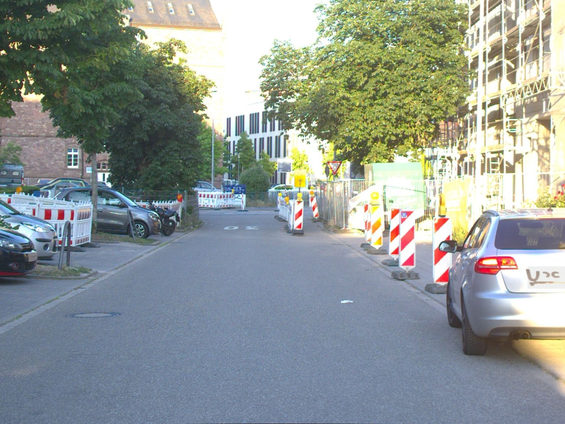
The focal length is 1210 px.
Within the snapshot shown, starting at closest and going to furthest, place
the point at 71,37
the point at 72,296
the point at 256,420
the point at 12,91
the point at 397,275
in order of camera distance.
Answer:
the point at 256,420, the point at 72,296, the point at 71,37, the point at 12,91, the point at 397,275

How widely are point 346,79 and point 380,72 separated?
2.64 meters

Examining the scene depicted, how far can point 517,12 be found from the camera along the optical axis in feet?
164

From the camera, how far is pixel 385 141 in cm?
5343

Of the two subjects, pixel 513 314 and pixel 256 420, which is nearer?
pixel 256 420

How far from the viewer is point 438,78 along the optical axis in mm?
47834

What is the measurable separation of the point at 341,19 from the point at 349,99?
16.7ft

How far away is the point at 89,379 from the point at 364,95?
3952cm

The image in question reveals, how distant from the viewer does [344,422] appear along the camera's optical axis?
8444mm

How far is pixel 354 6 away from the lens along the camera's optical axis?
49.2 meters

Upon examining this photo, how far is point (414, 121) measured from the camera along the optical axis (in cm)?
4851

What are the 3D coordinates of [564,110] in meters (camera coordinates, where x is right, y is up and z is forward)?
(8.31, 2.96, 35.74)

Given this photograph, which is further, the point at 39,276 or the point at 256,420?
the point at 39,276

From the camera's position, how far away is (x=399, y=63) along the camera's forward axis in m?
47.2

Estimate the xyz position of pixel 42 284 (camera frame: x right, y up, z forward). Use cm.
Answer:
(-409, -122, 2057)

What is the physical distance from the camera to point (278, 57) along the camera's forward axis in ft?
167

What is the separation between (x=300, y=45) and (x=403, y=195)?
950 cm

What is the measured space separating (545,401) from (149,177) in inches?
1686

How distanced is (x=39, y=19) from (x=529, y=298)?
14.2 m

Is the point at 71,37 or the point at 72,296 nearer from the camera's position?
the point at 72,296

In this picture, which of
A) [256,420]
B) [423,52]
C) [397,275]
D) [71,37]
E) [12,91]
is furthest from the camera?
[423,52]

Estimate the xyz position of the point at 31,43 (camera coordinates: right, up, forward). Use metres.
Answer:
(-4.63, 3.08, 22.27)

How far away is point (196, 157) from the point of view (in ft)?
163
